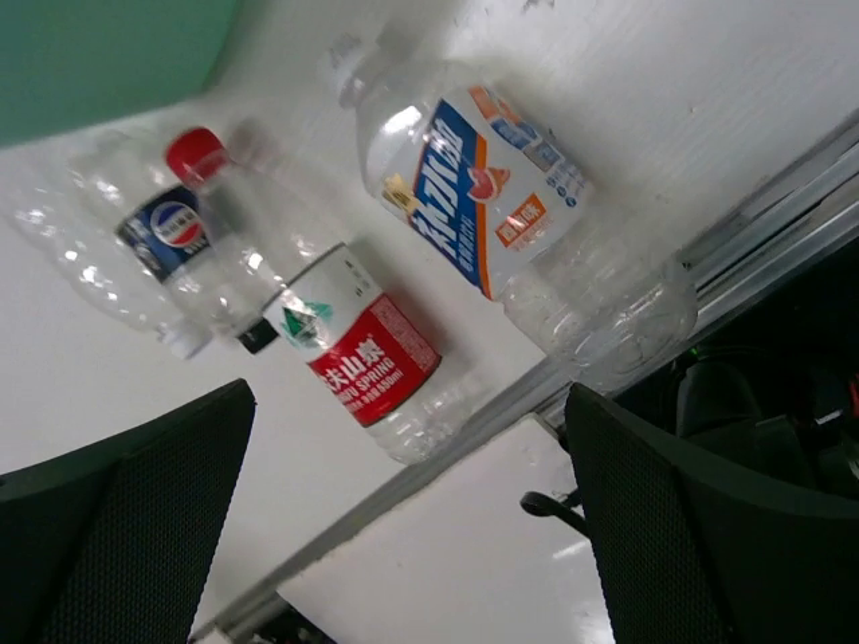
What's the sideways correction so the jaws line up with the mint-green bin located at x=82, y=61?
6.3 inches left.

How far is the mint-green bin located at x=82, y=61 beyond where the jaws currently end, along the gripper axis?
6.8 inches.

